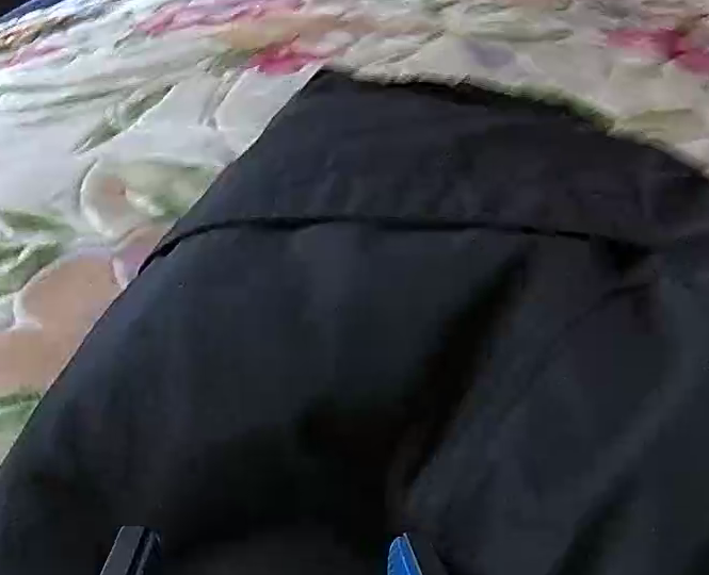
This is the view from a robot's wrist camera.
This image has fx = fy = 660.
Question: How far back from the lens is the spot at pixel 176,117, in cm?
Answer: 43.0

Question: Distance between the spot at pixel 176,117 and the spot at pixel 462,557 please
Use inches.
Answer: 15.2

